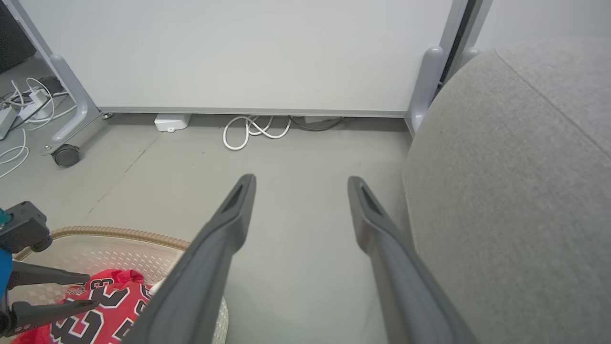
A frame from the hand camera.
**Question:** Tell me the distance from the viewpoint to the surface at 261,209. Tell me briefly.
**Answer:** 0.512 metres, roughly.

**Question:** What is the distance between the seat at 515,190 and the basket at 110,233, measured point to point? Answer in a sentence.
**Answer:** The distance is about 0.443 metres.

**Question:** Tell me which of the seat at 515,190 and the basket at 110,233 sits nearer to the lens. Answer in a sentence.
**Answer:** That's the seat.

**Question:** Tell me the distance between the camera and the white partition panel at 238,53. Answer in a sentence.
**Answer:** The depth is 0.541 metres.

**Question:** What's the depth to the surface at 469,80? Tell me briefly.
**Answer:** Somewhere near 0.249 metres.

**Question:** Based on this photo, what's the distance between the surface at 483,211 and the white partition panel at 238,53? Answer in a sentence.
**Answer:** It comes to 0.558 metres.

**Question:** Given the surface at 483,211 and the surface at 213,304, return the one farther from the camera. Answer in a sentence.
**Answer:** I'd go with the surface at 483,211.

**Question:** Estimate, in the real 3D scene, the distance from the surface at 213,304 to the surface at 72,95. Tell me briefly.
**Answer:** About 0.919 metres, straight-line.

